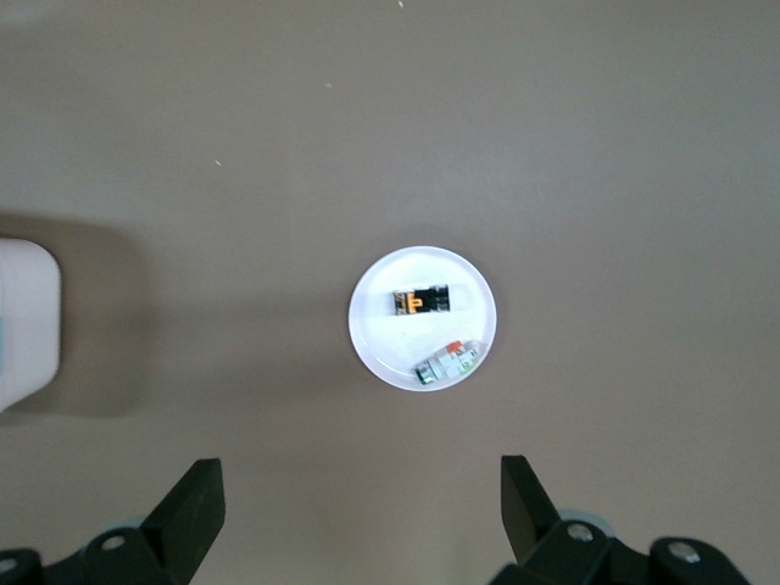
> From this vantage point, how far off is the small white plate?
61.0 centimeters
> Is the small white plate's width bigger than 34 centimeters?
no
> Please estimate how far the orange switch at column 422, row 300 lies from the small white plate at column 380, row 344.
8.6 centimeters
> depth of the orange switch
57.1 centimeters
